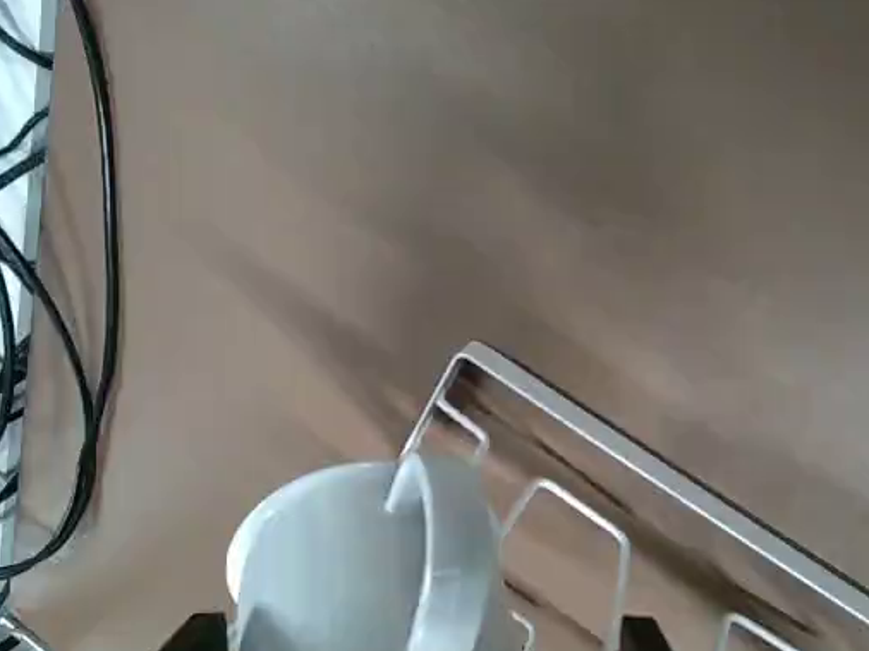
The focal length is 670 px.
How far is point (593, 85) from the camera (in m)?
0.203
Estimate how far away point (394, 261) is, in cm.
25.6
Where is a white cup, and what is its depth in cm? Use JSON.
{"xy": [385, 648], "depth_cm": 12.3}
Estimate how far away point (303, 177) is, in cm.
25.7
